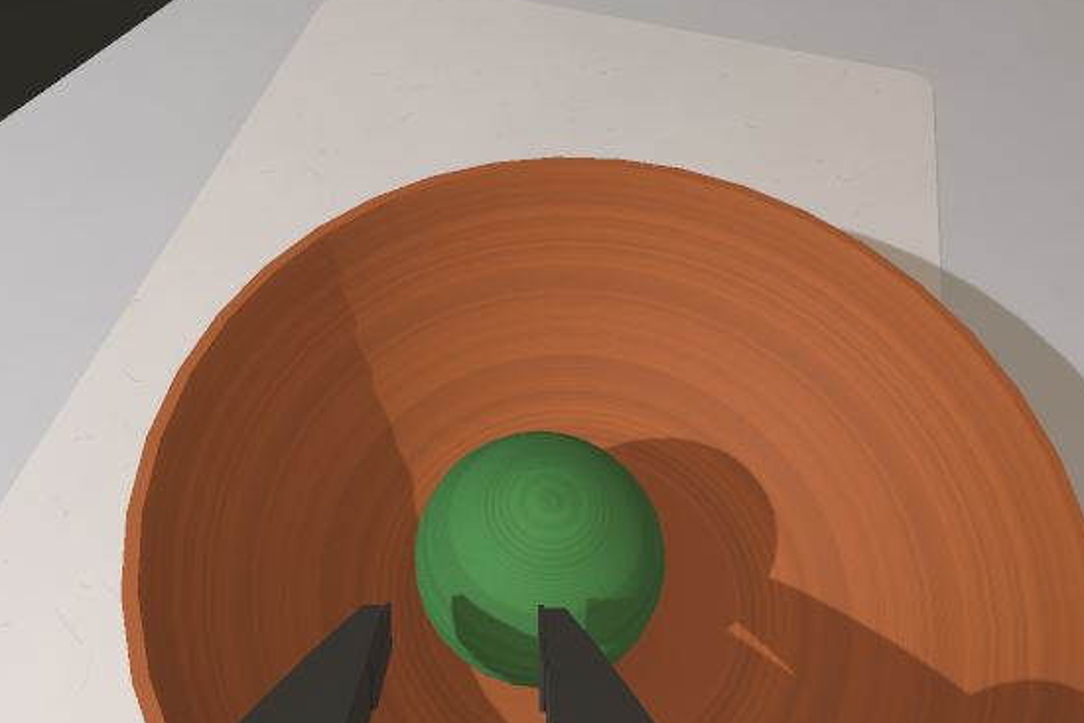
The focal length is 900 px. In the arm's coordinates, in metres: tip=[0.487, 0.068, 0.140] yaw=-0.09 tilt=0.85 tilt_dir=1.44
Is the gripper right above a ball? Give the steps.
Ball: at (537, 550)
Spot straight below the gripper: (462, 703)
Gap right in the image ≈ 0.014 m
Gap up in the image ≈ 0.016 m
Image right, in the arm's axes = (cos(yaw), sin(yaw)) = (cos(-0.09), sin(-0.09)) = (0.996, -0.090)
Image up, in the arm's axes = (-sin(yaw), cos(yaw)) = (0.090, 0.996)
Move = gap right * image right + gap up * image up = 0.014 * (0.996, -0.090) + 0.016 * (0.090, 0.996) = (0.015, 0.015) m
Goal = tip + move = (0.487, 0.068) + (0.015, 0.015) = (0.502, 0.083) m
Length of the move = sqrt(0.015^2 + 0.015^2) = 0.021 m
Lined up (within 0.02 m)? 0.021 >= 0.02, so no
